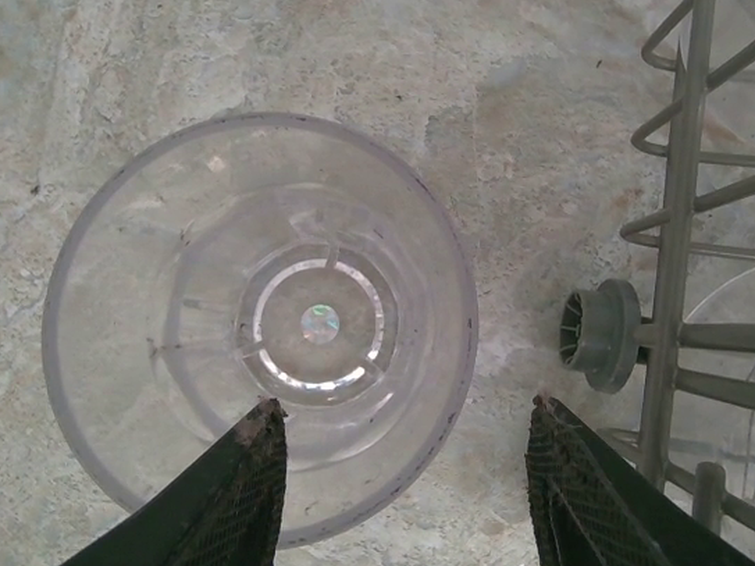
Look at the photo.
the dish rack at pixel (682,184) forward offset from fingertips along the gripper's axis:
48 millimetres
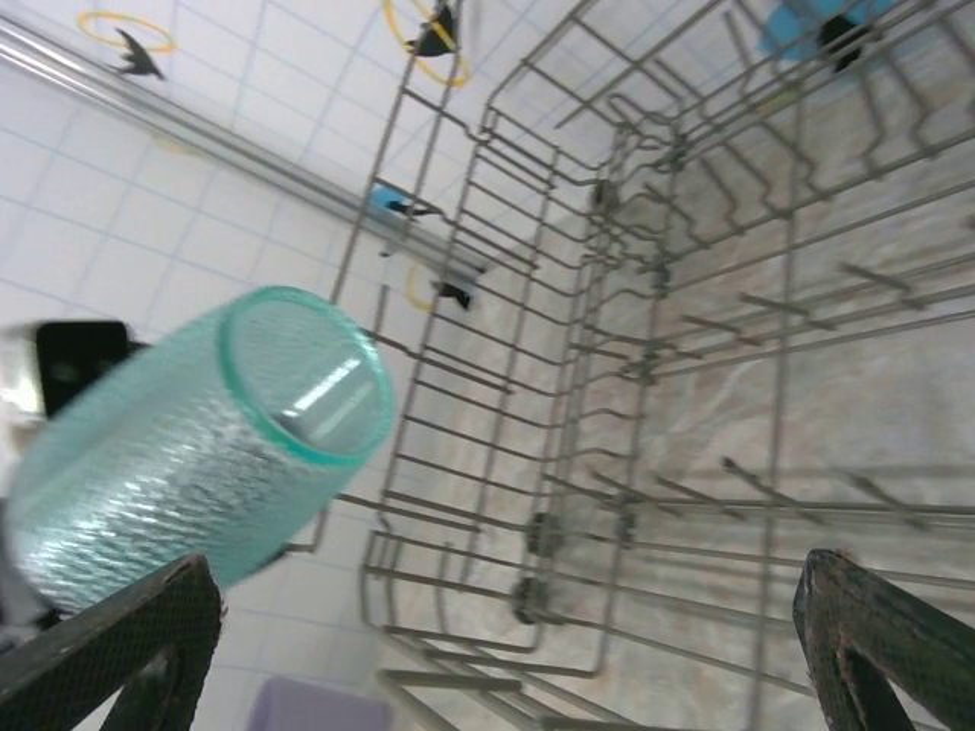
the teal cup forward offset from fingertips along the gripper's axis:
45 millimetres
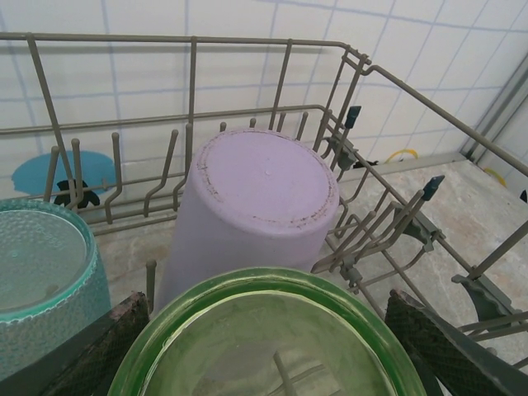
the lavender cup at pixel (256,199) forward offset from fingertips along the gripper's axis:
34 millimetres
